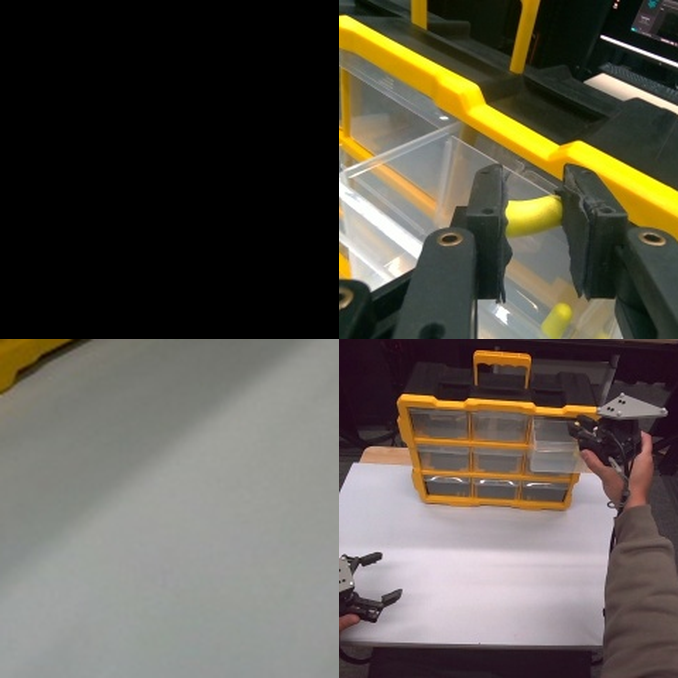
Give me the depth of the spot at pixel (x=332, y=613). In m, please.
The depth is 0.18 m.

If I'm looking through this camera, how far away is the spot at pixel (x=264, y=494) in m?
Roughly 0.24 m.

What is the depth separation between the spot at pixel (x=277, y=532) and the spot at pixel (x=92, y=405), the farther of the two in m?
My estimate is 0.10 m.

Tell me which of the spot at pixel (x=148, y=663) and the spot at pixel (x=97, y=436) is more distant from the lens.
It's the spot at pixel (x=97, y=436).

